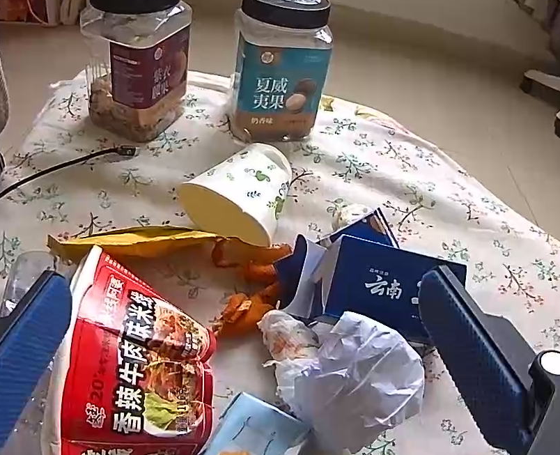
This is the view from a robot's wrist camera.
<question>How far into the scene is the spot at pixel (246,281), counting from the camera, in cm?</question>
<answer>34.7 cm</answer>
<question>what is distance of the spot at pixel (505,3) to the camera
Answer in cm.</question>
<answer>140.2 cm</answer>
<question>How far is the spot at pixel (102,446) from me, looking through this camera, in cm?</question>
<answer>18.4 cm</answer>
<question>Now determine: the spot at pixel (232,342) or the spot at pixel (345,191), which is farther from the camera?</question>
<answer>The spot at pixel (345,191)</answer>
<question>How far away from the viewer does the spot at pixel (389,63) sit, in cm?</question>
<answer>139.2 cm</answer>
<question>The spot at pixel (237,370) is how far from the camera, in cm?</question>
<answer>29.2 cm</answer>
